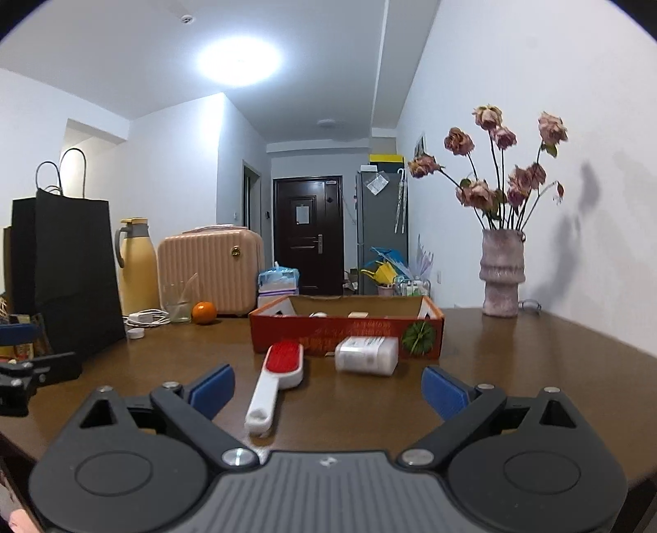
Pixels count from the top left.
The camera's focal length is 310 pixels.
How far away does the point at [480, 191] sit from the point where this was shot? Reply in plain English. Estimated at 0.58 m.
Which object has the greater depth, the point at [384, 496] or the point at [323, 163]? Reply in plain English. The point at [323, 163] is the more distant one.
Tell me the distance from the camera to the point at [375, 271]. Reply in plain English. The depth is 3.12 m.
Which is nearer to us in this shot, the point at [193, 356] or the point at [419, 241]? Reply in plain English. Should be the point at [193, 356].
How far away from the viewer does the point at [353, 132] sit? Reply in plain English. Its depth is about 4.10 m.
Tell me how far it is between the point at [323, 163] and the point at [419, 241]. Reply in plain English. Roughly 2.83 m.
